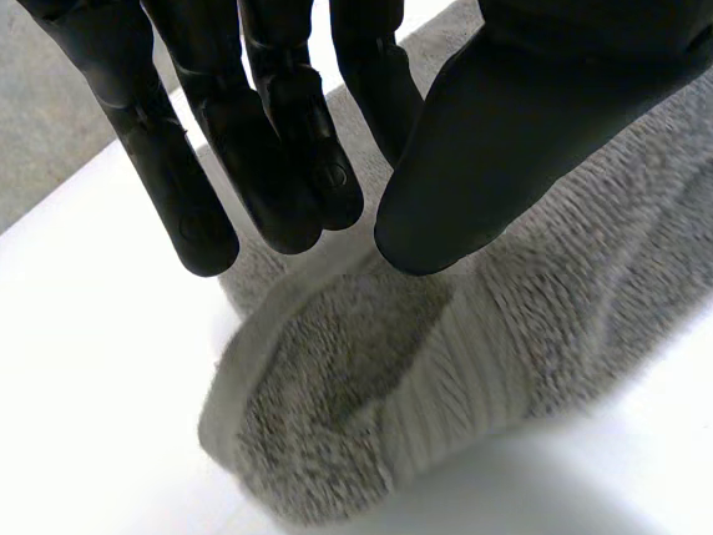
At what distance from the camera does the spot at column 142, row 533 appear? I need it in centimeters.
21.4
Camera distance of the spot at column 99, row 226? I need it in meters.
0.442
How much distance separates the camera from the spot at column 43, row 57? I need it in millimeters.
521
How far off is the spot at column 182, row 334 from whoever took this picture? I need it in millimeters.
285
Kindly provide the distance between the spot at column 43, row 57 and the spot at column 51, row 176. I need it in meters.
0.131
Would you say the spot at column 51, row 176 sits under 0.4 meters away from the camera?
no
